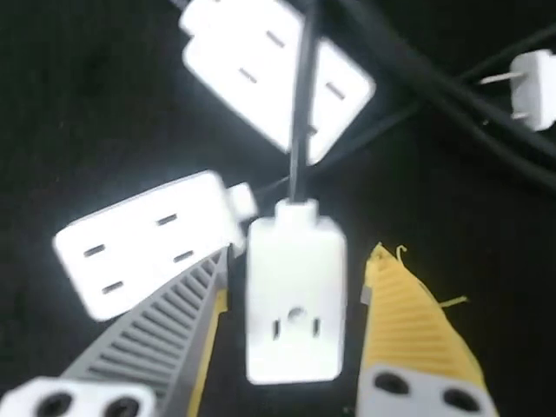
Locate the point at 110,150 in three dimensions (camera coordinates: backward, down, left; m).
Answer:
(-0.122, -0.016, 0.048)

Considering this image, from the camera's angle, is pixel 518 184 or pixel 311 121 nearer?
pixel 311 121

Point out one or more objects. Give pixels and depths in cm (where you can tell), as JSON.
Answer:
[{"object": "white outlet socket", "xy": [295, 304], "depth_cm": 10.8}, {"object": "black cord", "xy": [300, 113]}]

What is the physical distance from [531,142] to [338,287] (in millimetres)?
74

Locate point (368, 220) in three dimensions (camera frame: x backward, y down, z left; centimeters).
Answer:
(-12.7, 0.6, -3.2)

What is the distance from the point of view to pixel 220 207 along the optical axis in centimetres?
10.7

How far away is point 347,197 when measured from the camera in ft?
0.413

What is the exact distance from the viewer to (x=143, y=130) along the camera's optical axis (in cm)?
12.1

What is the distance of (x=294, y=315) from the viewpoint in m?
0.108

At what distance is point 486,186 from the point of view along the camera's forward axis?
0.414 ft

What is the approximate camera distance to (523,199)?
0.127 m

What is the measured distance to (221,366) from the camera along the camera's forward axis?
13.4cm

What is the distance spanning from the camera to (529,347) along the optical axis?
135 mm

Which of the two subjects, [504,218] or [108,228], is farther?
[504,218]

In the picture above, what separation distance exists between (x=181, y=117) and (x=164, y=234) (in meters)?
0.037

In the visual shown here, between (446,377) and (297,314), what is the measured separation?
4.1 cm

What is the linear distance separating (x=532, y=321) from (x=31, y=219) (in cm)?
16.7
